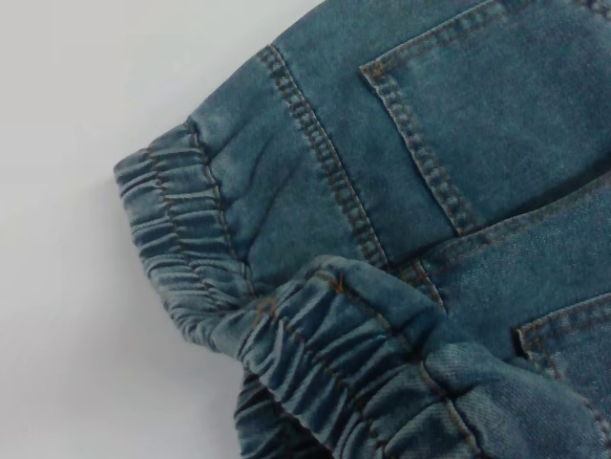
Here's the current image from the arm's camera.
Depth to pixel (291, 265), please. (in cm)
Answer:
about 25.8 centimetres
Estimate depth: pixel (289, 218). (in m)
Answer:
about 0.263 metres
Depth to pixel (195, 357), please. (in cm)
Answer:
about 26.0 centimetres
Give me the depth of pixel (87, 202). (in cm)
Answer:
about 28.7 centimetres
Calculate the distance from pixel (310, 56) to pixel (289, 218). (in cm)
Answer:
about 8.1 centimetres
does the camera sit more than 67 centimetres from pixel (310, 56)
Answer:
no
